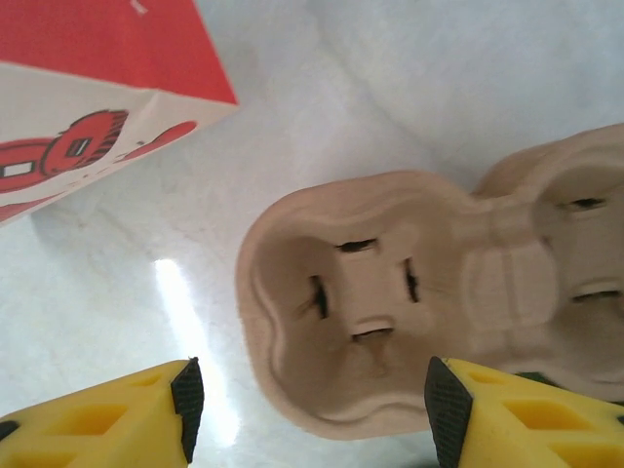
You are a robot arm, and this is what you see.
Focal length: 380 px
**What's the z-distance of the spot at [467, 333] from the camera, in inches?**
~5.9 in

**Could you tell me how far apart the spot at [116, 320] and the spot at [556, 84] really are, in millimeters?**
~323 mm

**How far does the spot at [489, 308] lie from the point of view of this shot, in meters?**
~0.152 m

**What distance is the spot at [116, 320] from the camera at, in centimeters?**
~27.0 cm

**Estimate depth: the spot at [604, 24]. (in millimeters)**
~219 mm

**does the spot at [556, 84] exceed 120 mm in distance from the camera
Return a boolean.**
true

